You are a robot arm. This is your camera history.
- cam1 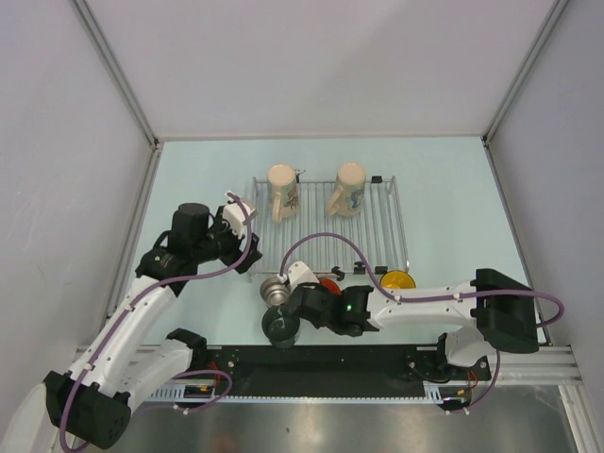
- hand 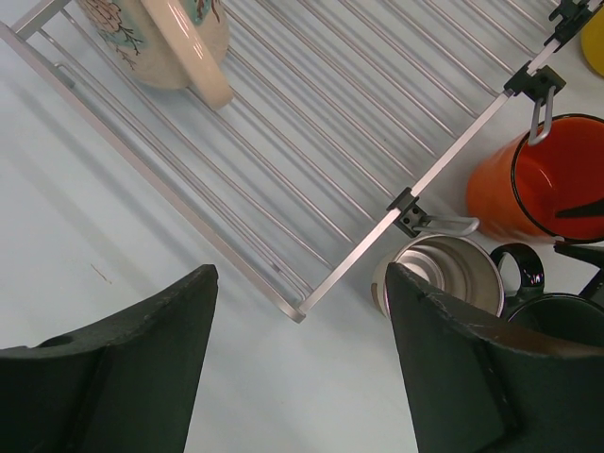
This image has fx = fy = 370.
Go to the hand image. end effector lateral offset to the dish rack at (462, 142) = right: 0.12 m
